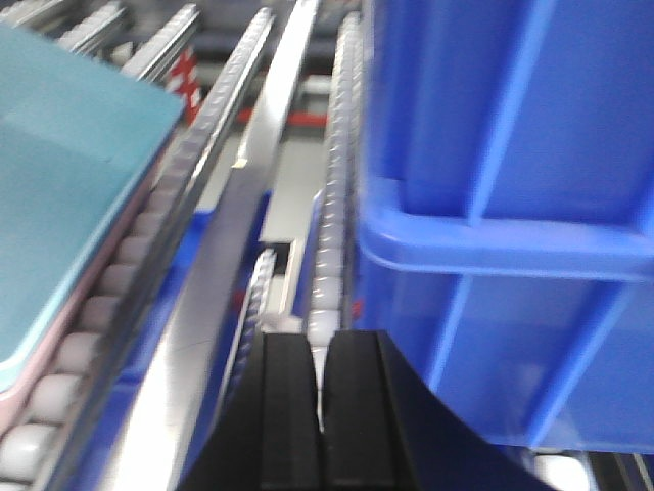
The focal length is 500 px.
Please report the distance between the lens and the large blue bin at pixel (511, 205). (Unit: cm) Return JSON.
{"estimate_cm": 20.2}
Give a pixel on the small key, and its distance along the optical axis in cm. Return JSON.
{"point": null, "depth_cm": null}
